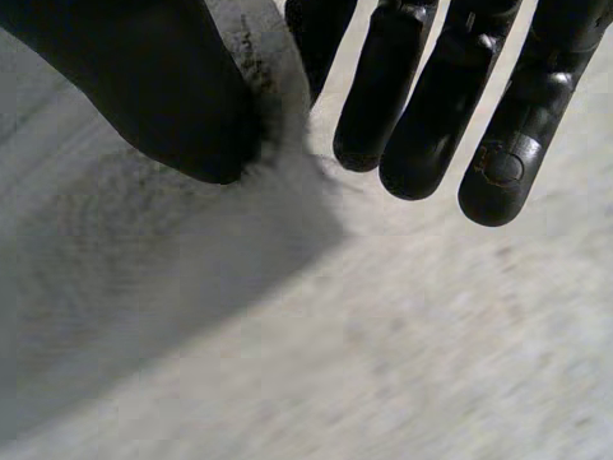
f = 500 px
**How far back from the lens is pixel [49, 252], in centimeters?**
Somewhere near 49.2 cm.

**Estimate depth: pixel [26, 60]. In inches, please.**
Somewhere near 20.3 in.

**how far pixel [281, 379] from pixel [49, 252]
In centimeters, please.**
My estimate is 26.1 cm.

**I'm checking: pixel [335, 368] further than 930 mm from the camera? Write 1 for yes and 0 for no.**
0

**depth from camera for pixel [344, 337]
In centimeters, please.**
I'd say 57.1 cm.

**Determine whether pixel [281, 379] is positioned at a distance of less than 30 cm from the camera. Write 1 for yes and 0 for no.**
0

